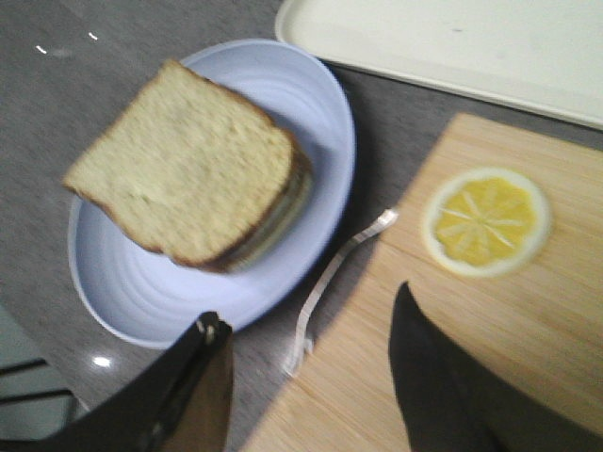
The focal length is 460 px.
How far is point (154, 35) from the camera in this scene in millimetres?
428

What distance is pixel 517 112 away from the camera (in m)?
0.254

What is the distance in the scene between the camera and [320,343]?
0.813 ft

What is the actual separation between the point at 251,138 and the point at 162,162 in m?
0.061

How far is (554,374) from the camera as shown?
200 millimetres

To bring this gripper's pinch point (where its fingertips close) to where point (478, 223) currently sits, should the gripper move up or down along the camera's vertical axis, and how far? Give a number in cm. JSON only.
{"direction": "up", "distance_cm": 2.8}

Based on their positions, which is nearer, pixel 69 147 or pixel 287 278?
pixel 287 278

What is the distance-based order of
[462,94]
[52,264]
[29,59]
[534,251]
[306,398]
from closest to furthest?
[534,251], [306,398], [462,94], [52,264], [29,59]

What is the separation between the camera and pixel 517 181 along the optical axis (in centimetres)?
22.8

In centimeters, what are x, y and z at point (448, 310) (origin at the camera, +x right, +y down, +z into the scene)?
(7.3, 4.6, 22.6)

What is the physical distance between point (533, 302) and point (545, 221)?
38 mm

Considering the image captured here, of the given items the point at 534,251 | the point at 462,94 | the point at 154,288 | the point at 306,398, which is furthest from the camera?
the point at 154,288

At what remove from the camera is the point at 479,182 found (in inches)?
9.28

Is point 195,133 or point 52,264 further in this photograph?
point 52,264

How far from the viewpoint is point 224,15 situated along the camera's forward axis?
1.296ft

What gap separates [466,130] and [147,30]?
0.323 m

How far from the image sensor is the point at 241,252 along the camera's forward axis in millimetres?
271

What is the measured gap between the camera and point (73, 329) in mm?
351

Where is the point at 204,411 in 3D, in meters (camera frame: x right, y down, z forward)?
(-0.019, 0.039, 0.094)

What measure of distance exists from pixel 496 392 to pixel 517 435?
12 mm

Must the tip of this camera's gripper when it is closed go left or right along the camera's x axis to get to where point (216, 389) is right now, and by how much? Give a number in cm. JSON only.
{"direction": "left", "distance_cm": 2.1}

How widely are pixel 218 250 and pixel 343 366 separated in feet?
0.302

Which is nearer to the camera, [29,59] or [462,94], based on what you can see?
[462,94]

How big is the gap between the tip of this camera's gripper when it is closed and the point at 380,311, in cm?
13.0

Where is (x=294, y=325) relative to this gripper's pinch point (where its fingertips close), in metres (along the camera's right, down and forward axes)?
(-0.006, 0.034, 0.159)

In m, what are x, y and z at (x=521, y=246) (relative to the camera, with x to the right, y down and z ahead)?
(0.104, 0.015, 0.219)

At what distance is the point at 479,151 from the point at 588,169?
0.162 feet
